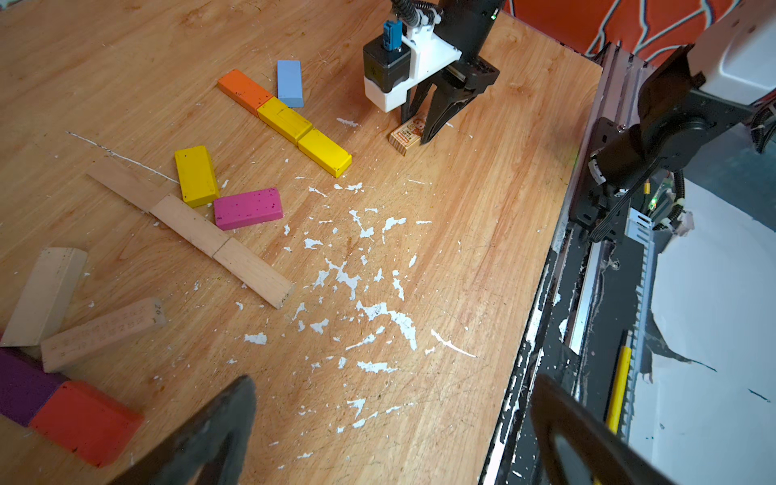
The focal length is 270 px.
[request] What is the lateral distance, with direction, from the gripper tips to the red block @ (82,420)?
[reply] Left: 226 millimeters
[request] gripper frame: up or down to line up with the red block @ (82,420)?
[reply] Down
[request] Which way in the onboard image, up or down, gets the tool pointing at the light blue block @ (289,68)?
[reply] Up
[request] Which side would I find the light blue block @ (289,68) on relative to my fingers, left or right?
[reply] Left
